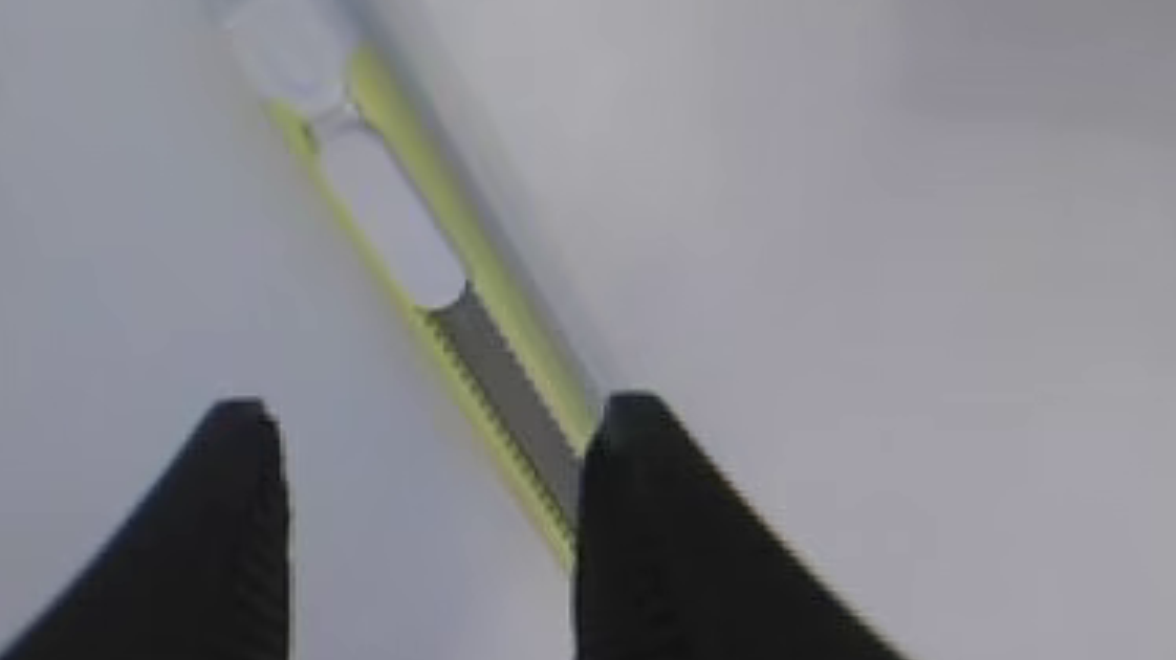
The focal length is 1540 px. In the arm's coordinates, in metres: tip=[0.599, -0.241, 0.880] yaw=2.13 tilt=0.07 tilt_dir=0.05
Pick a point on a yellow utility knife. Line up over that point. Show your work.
Yellow utility knife: at (429, 284)
Spot straight below the gripper: (435, 10)
Error right in the picture ≈ -0.001 m
Error up in the picture ≈ -0.031 m
Picture right, in the arm's axes = (cos(yaw), sin(yaw)) = (cos(2.13), sin(2.13)) = (-0.531, 0.848)
Picture up, in the arm's axes = (-sin(yaw), cos(yaw)) = (-0.848, -0.531)
Move = error right · picture right + error up · picture up = -0.001 · (-0.531, 0.848) + (-0.031) · (-0.848, -0.531) = (0.027, 0.016) m
Goal = tip + move = (0.599, -0.241) + (0.027, 0.016) = (0.626, -0.225) m
Length of the move = √(0.027² + 0.016²) = 0.031 m
Lined up already (within 0.02 m)? 0.031 ≥ 0.02, so no
